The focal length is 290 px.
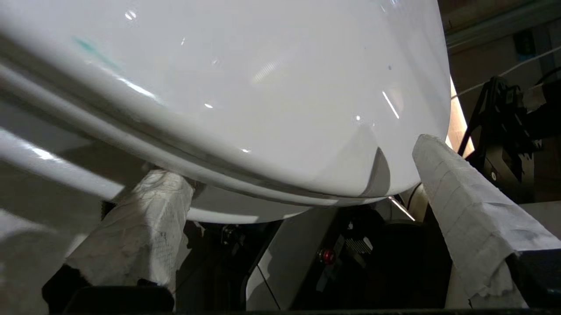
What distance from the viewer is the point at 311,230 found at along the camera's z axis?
475 millimetres

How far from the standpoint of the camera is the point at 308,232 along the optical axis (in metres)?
0.470

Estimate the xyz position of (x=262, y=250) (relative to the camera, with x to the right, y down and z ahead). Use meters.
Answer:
(-0.025, 0.127, 0.409)

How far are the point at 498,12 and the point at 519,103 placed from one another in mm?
649

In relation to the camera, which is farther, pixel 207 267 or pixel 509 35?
pixel 509 35

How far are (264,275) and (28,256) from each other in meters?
0.365

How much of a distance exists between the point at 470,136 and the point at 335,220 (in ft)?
0.854

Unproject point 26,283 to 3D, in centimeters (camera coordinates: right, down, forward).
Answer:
(-38.4, 18.5, 43.2)

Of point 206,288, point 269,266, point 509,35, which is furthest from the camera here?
point 509,35

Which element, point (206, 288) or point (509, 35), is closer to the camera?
point (206, 288)

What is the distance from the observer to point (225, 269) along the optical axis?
42.8cm

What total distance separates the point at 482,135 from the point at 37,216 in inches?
27.76

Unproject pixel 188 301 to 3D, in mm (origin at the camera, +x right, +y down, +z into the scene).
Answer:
(-189, 289, 588)

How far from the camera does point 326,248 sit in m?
0.499

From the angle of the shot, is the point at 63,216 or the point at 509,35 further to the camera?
the point at 509,35

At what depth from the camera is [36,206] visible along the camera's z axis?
0.450 m

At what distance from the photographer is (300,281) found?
45.0 cm

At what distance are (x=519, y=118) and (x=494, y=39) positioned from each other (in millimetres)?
680

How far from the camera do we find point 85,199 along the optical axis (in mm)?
494

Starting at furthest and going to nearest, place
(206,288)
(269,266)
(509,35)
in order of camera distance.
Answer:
(509,35), (206,288), (269,266)

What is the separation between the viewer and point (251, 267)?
396 mm

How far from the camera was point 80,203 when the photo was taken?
0.490m

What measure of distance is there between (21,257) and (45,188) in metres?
0.106
